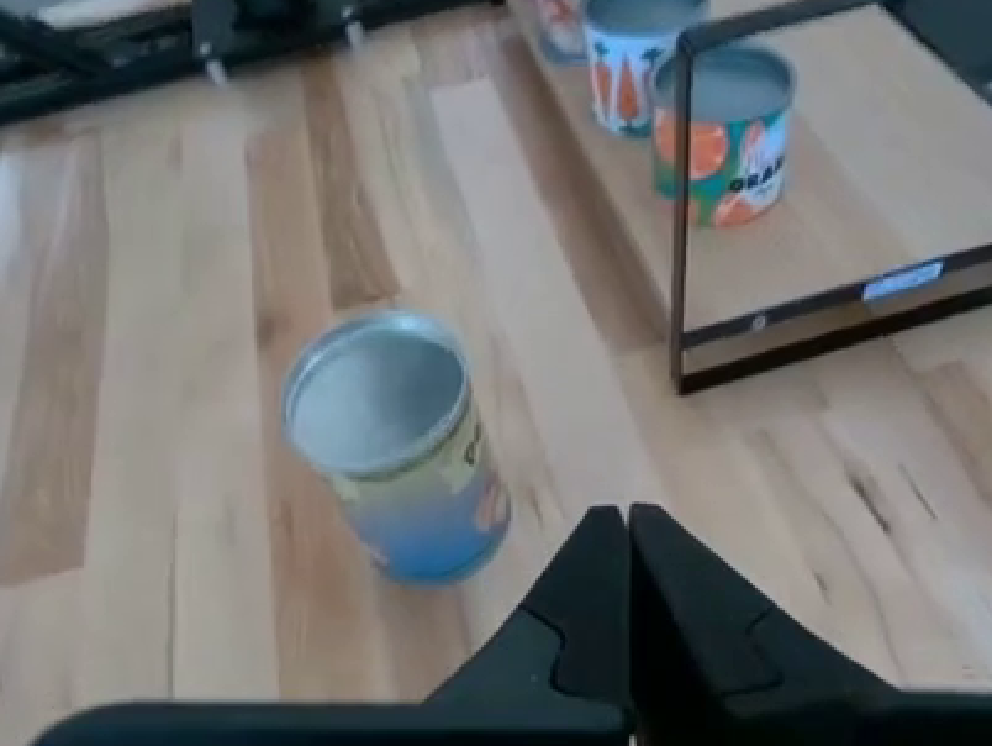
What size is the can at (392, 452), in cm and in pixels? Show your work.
Physical size ≈ 11.1 cm
Edge pixels: (352, 322), (432, 582)
Size in the image = √((432 − 352)² + (582 − 322)²) = 272 px
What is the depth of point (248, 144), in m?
0.55
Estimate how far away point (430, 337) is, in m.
0.29
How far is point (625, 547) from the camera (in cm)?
9.0
